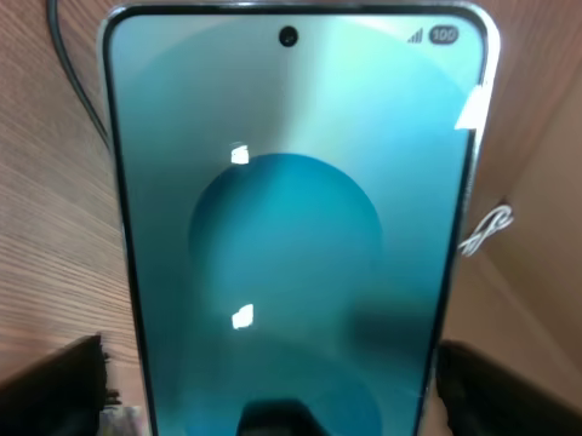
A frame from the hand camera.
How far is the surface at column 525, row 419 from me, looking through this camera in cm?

around 6.7 cm

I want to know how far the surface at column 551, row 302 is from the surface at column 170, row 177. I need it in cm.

around 88.7 cm

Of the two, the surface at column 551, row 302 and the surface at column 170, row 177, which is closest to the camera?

the surface at column 170, row 177

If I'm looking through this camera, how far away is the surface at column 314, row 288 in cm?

around 8.5 cm

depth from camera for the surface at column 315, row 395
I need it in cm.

around 9.5 cm

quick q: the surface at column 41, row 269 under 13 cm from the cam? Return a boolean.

false

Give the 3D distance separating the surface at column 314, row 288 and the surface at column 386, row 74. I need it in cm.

around 4.5 cm

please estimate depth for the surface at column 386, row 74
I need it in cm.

around 6.9 cm

